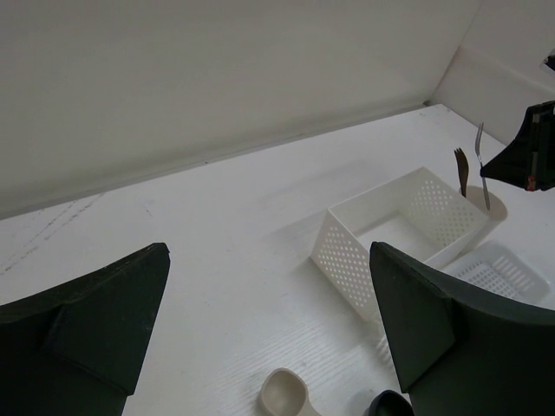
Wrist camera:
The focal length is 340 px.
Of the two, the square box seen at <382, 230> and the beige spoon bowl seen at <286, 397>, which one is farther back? square box
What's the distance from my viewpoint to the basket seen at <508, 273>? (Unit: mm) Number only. 513
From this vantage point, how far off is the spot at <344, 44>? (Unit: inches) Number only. 24.0
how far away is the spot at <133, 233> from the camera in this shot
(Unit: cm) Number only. 46.5
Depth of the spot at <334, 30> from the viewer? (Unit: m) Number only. 0.574
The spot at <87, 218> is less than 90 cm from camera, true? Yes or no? Yes.
